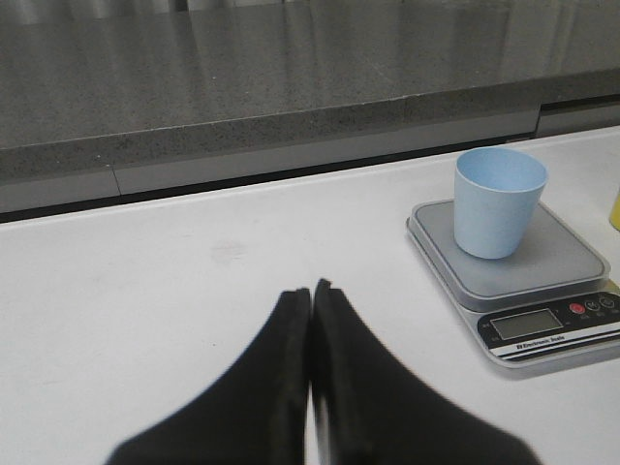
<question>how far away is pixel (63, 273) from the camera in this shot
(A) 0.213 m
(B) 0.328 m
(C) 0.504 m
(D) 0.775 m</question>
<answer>C</answer>
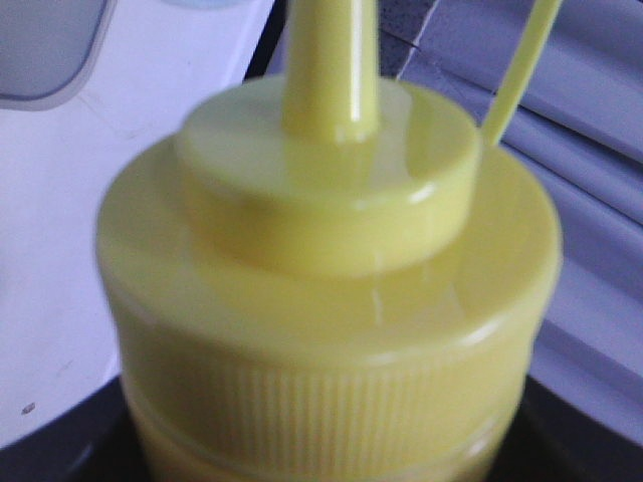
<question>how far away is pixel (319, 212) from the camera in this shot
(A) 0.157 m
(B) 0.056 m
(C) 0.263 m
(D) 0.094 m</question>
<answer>B</answer>
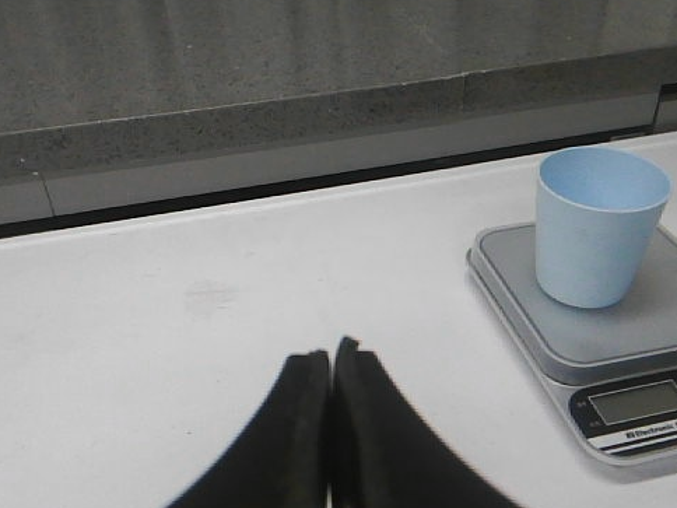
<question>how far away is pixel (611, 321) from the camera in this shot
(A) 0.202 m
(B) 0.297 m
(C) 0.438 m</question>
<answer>C</answer>
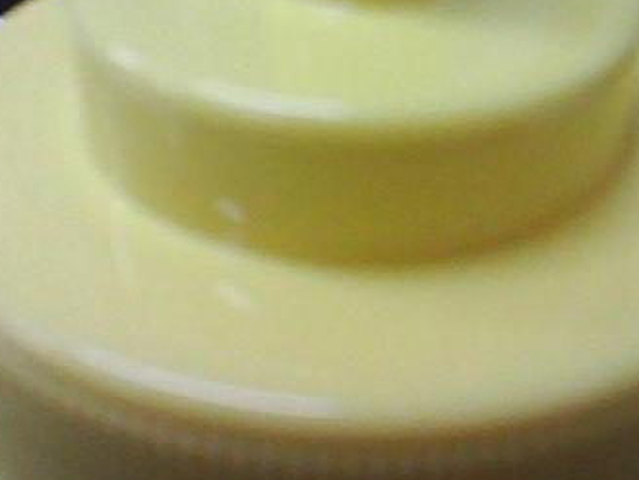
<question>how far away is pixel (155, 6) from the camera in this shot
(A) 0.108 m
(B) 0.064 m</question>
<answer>B</answer>
